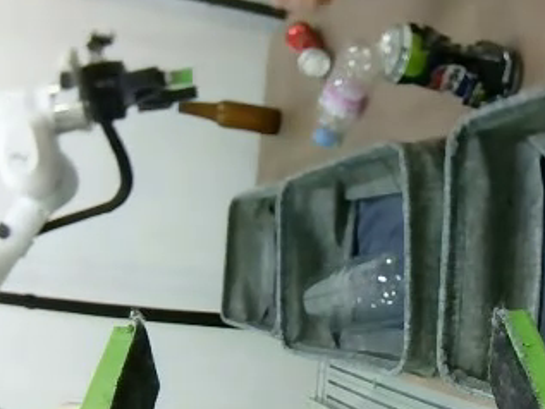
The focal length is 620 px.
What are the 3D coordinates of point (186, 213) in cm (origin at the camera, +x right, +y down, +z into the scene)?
(-23.4, 2.7, 168.9)

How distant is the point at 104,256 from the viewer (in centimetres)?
159.5

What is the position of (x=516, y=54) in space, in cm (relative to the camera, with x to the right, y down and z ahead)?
(23.4, -14.2, 55.4)

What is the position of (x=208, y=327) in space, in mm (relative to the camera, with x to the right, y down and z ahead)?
(-167, 322, 1610)

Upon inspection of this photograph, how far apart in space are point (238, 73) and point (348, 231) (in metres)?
1.17

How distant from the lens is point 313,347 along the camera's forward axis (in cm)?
73.2

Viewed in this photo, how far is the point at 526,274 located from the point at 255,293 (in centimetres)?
67.1

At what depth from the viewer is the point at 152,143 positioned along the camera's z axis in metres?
1.71

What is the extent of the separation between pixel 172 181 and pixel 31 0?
0.70 metres

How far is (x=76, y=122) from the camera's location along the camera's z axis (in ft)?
2.93

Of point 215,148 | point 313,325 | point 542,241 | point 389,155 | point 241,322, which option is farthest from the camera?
point 215,148

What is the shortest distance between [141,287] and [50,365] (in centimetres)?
31.7

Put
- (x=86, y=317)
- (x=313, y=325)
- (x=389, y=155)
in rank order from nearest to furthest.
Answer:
(x=389, y=155)
(x=313, y=325)
(x=86, y=317)

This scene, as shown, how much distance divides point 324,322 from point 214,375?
905 millimetres

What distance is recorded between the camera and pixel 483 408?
74.8cm

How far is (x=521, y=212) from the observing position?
507 millimetres

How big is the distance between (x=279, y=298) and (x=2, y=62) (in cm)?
124.8

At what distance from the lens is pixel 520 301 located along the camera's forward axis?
496 millimetres

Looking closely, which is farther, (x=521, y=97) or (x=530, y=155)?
(x=530, y=155)

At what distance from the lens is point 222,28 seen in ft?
6.28

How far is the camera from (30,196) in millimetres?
875

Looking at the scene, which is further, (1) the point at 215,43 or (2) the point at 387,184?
(1) the point at 215,43

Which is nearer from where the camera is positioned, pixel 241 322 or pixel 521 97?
pixel 521 97
